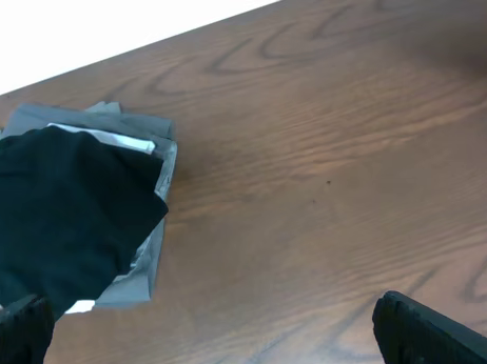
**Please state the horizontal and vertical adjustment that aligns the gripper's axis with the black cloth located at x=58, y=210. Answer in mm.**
Left: 152 millimetres, down: 94 millimetres.

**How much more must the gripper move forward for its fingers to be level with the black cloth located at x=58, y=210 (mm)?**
219 millimetres.

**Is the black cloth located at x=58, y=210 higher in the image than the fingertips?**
Yes.

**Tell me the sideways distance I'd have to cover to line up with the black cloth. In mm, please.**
Left: 152 millimetres.

